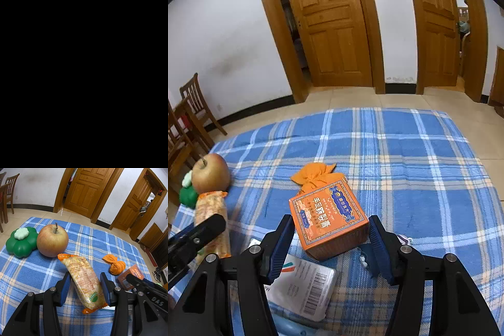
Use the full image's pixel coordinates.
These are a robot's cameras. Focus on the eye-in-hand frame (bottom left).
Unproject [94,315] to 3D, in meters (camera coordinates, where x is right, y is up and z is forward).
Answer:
(0.019, -0.117, 0.111)

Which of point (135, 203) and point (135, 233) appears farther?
point (135, 233)

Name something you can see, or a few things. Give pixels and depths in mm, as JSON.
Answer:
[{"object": "knotted orange wrapper", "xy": [116, 266], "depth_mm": 189}, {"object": "blue plaid tabletop", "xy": [26, 271], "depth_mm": 122}, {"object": "green flower-shaped container", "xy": [21, 242], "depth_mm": 130}, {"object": "long snack packet", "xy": [84, 281], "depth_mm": 103}, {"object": "reddish-yellow apple", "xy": [52, 240], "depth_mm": 133}]

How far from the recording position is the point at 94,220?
1668 millimetres

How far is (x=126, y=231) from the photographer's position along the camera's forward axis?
2.346 meters

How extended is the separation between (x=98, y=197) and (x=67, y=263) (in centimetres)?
182.8

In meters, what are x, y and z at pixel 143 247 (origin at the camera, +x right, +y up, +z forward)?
(1.828, 0.155, 1.945)

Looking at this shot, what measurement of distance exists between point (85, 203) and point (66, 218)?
614 mm

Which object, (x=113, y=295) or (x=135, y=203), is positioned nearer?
(x=113, y=295)

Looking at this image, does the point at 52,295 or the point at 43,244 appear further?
the point at 43,244

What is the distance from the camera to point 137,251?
1.134ft

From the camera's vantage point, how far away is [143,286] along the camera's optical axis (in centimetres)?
9.5

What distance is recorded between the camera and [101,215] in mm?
1563

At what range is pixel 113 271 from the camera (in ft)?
0.614

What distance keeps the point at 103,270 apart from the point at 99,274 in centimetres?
1.7

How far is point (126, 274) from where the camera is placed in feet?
0.516

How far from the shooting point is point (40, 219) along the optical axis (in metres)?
0.247

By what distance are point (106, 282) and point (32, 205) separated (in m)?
2.020
